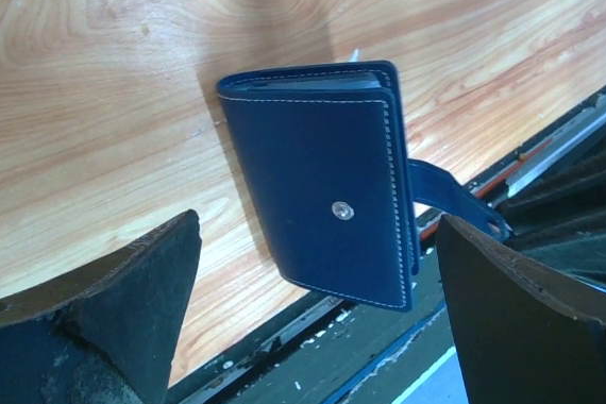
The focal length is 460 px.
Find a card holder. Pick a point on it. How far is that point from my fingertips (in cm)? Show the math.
Where the fingertips would meet: at (317, 223), depth ≈ 14.9 cm
Card holder: at (337, 183), depth ≈ 18.3 cm
Forward = object depth - fingertip depth = 18.3 - 14.9 = 3.4 cm
Right of the fingertips ≈ 0.8 cm
Down from the fingertips ≈ -1.2 cm
Distance = √(forward² + right² + down²) = √(3.4² + 0.8² + (-1.2)²) = 3.7 cm
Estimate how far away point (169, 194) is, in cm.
19.4
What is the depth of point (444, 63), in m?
0.275
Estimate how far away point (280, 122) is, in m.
0.180
